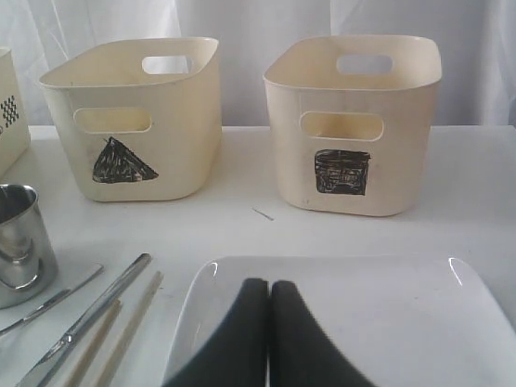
**Sweeping sideways from the photo's centre, which direction gets you to the edge without ever passing the knife at pixel (35, 379), left or right?**
right

**Would telling the robot to swing its gripper leftward in the camera frame send it toward it or away from it, with respect to the knife at pixel (35, 379)?**
toward it

**Suppose the white plate at pixel (417, 322) gets nudged to the right in the picture; would it end up more centred?**
no

